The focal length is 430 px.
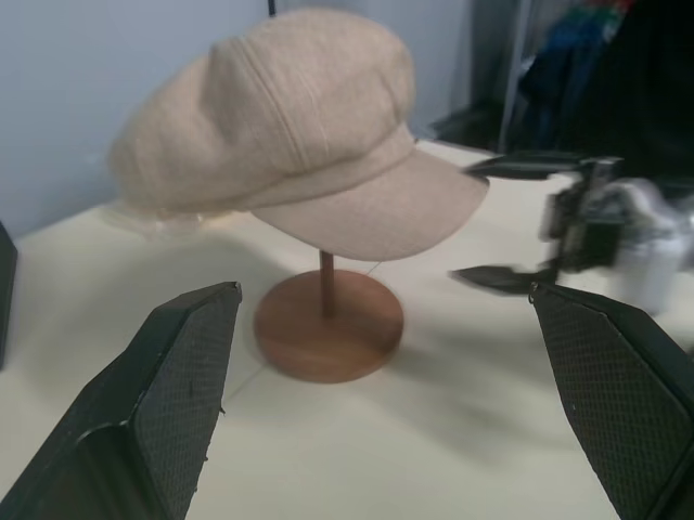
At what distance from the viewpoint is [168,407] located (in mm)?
64

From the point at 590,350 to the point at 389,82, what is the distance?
0.219 metres

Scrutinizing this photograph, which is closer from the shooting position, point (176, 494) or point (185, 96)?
point (176, 494)

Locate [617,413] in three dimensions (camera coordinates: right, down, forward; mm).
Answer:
(46, 26, 71)

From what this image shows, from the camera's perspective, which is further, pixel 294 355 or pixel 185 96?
pixel 294 355

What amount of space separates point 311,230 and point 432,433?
0.592ft

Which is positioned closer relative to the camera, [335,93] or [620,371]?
[620,371]

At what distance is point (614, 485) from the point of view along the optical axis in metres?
0.071

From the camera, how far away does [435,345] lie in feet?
1.289

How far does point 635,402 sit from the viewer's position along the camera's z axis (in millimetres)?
67

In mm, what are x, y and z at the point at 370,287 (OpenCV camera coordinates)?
(24, 27, 444)

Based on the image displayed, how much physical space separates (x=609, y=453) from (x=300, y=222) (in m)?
0.219

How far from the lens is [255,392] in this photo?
1.180 ft

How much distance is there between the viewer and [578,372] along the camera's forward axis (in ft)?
0.270

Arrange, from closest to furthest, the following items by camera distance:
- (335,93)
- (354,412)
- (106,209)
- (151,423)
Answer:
(151,423), (335,93), (354,412), (106,209)

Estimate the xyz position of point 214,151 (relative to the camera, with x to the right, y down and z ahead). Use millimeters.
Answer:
(-77, -64, 246)

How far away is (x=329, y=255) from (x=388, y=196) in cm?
10.3

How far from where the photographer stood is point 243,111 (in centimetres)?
23.2

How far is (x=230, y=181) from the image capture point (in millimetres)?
255

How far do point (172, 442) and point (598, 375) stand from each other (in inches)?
2.88

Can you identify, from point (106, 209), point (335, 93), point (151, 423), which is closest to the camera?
point (151, 423)

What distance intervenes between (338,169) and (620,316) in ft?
0.702

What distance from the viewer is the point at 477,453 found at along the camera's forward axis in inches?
11.97
